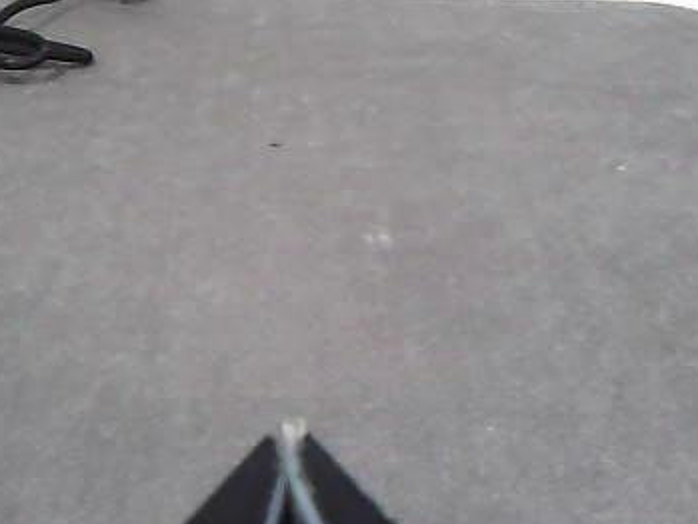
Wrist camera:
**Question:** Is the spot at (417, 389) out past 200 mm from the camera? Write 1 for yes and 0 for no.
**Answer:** 1

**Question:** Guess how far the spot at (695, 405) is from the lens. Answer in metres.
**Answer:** Around 0.336 m

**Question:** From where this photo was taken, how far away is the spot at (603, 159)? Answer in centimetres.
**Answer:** Around 51.1 cm

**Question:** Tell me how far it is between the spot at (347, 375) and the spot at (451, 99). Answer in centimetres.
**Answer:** Around 28.5 cm

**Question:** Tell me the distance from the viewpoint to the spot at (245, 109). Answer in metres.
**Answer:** Around 0.528 m

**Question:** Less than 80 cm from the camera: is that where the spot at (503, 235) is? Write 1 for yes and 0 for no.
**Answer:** 1

